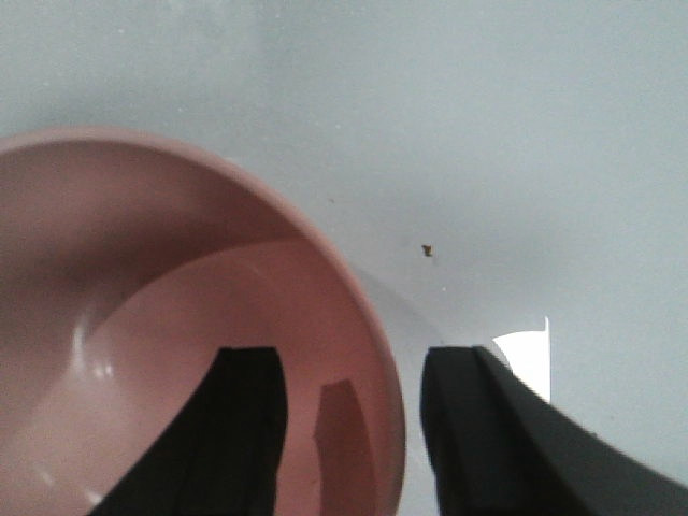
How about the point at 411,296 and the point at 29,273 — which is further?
the point at 411,296

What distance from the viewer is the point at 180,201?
14.5 cm

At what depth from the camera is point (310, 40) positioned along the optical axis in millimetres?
164

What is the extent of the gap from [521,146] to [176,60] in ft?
0.366

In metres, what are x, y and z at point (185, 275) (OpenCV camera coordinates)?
(-0.048, 0.009, 0.164)

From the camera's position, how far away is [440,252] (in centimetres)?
17.0

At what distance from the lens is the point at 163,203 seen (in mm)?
144

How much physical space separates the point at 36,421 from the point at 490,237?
0.145 meters

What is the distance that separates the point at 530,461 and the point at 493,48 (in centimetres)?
12.9

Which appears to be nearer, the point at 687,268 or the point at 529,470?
the point at 529,470

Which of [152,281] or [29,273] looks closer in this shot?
[29,273]

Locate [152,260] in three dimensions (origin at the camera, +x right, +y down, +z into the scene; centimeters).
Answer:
(-5.7, 0.5, 15.9)

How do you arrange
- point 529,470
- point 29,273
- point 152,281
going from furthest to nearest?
point 152,281
point 29,273
point 529,470

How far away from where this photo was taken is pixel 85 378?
16.1 centimetres

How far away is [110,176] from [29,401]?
0.070 metres

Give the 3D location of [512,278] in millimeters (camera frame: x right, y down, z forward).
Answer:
(55, 11, 171)

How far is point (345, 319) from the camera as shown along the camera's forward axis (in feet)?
0.506

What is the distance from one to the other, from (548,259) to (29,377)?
15.9cm

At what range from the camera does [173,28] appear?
6.53 inches

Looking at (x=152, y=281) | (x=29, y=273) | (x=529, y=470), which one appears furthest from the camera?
(x=152, y=281)

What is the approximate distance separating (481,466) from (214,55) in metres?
0.140

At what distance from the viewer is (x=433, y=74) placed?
0.165m

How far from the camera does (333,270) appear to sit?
0.512 ft
